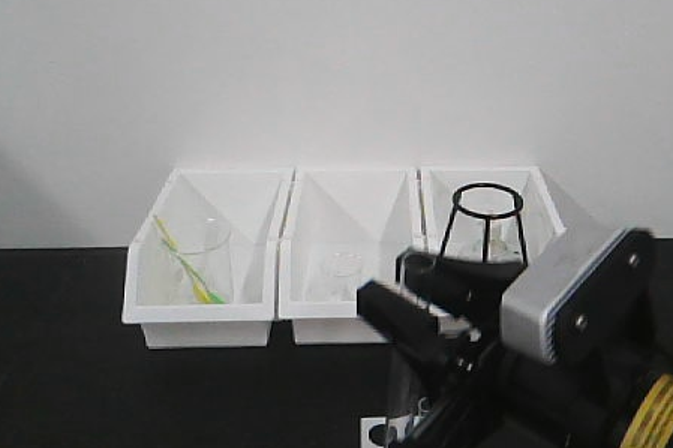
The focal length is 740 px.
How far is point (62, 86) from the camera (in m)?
0.908
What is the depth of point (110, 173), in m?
0.952
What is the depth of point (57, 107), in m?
0.918
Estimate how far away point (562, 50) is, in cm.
89.5
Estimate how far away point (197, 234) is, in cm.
96.0
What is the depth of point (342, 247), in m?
0.983
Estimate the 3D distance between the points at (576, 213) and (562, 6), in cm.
27.9
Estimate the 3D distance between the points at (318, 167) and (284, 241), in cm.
17.1
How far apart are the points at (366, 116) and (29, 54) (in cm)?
41.2
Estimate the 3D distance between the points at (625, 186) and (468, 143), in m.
0.221
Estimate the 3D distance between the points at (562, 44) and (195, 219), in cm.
51.5
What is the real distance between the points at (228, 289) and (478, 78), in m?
0.399
